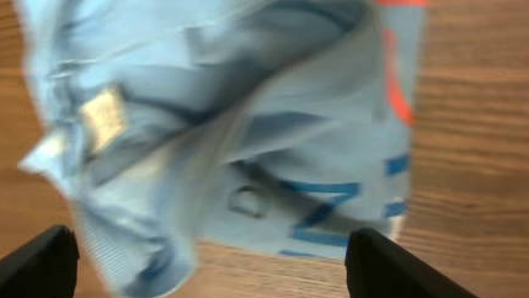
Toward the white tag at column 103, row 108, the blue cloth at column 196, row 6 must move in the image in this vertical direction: down.
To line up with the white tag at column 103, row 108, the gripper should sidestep left.
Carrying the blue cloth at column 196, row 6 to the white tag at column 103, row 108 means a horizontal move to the left in the frame.
